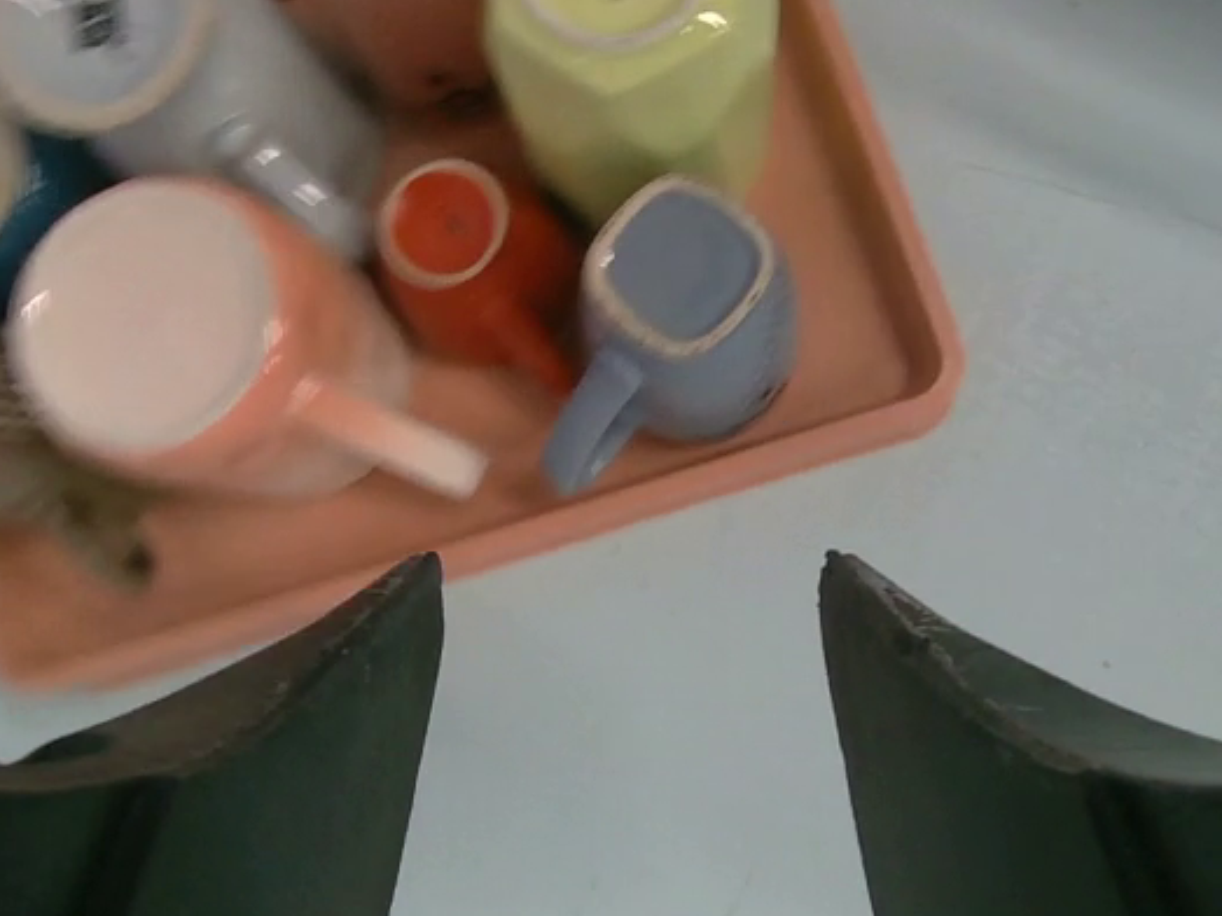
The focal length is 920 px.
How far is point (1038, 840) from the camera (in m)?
0.07
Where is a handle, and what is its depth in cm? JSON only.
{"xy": [599, 421], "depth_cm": 25.4}
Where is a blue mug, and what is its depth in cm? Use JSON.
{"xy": [688, 283], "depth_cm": 23.2}
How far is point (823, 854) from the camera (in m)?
0.31
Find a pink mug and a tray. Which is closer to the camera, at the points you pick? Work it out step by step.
Pink mug: at (195, 347), depth ≈ 23.8 cm
Tray: at (251, 573), depth ≈ 32.6 cm
Comparison: 23.8 < 32.6
Answer: pink mug
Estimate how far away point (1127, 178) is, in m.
0.32
